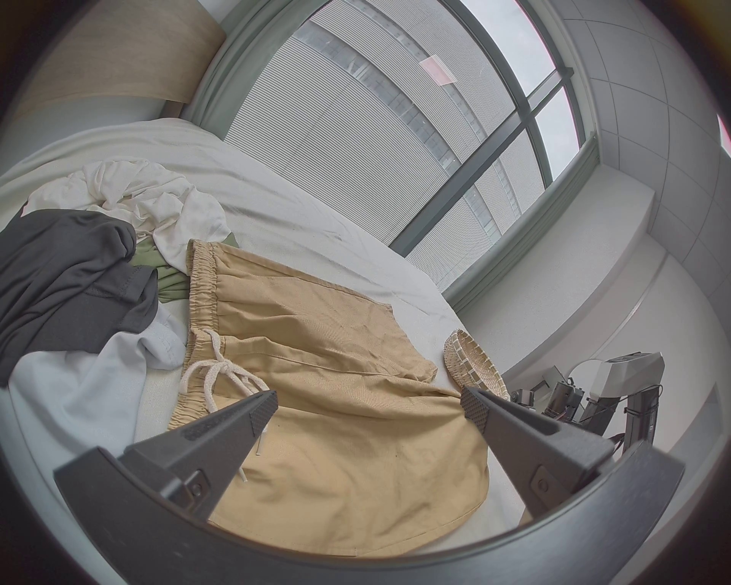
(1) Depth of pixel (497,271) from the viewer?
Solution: 166.3 centimetres.
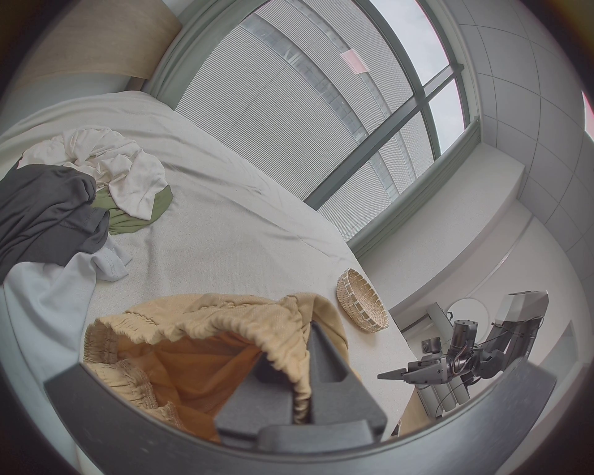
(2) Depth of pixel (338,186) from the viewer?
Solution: 138.8 centimetres.
